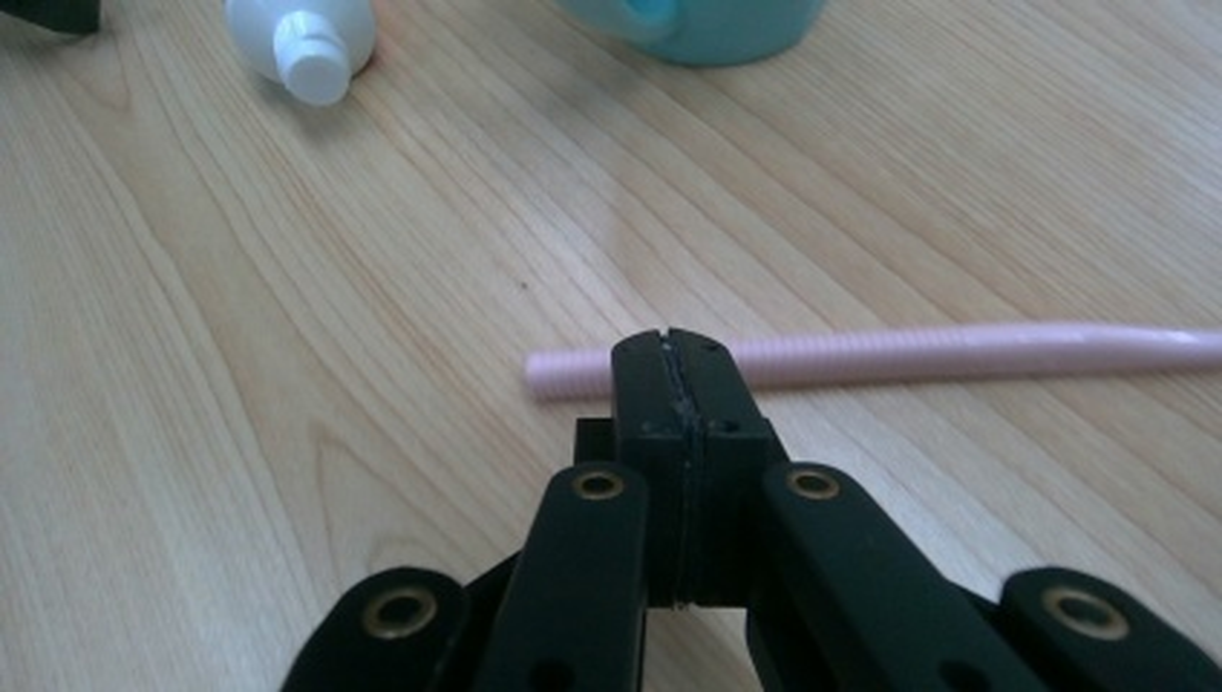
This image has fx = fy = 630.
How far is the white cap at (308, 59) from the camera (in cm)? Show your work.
Actual size ≈ 1.7 cm
Edge pixels: (278, 59), (347, 59)
Apparent size = 347 - 278 = 69 px
Depth = focal length · actual size / apparent size = 630 · 1.7 / 69 = 15.5 cm
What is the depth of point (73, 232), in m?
0.178
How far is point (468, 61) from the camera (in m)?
0.185
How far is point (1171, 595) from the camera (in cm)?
10.8
